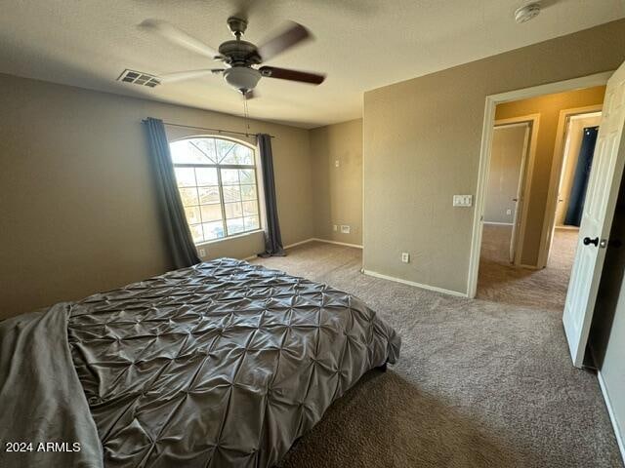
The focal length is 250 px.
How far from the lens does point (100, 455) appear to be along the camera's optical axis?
29.6 inches

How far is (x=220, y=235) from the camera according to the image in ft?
14.2

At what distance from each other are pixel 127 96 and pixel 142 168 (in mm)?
843

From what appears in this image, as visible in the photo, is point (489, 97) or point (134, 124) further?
point (134, 124)

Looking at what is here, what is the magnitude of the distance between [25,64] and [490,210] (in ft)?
28.0

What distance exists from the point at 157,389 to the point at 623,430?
221 cm

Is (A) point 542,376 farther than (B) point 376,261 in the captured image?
No

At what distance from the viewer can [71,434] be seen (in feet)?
2.59

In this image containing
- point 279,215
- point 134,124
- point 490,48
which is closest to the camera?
point 490,48

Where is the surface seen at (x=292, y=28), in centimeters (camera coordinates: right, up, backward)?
(-11, 115, -142)

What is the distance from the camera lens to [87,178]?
2.85 metres

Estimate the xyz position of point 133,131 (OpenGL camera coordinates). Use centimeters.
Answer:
(-222, 128, -314)

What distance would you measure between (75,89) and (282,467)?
12.7 ft

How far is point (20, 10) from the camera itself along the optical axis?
1548mm

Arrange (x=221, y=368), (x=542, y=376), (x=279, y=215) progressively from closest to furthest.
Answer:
(x=221, y=368)
(x=542, y=376)
(x=279, y=215)

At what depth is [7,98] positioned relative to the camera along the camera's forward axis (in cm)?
236

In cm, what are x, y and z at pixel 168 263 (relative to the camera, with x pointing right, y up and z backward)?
(-203, -42, -357)

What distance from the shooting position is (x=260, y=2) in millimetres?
1593

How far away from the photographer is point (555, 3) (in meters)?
1.66

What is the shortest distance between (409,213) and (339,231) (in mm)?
2386

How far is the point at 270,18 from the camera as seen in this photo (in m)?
1.75

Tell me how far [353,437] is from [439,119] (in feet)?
9.71

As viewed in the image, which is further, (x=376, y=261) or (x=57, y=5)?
(x=376, y=261)
